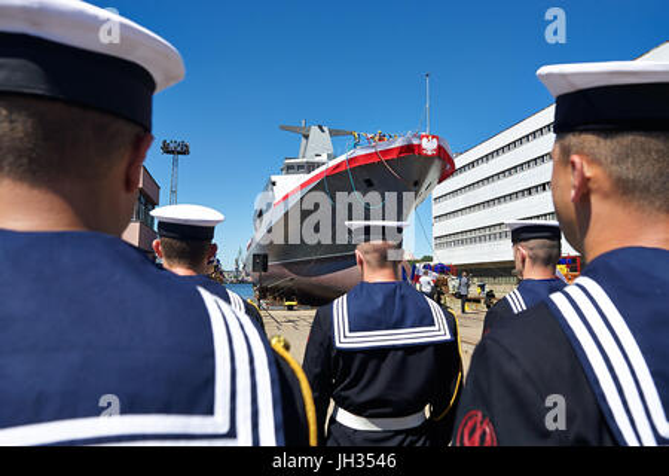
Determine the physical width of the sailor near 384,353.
0.55 meters.
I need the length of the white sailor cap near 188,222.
0.31 meters.
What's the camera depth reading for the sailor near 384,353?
1.71 meters.
